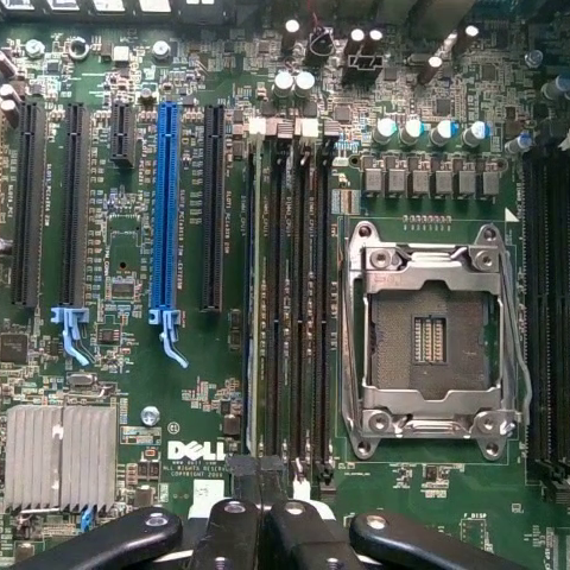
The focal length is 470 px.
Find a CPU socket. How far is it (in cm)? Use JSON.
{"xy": [425, 377], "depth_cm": 20.3}
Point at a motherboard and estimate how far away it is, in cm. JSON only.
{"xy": [208, 246], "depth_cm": 20.3}
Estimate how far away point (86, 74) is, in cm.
21.4
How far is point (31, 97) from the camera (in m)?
0.214
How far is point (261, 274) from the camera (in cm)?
20.7
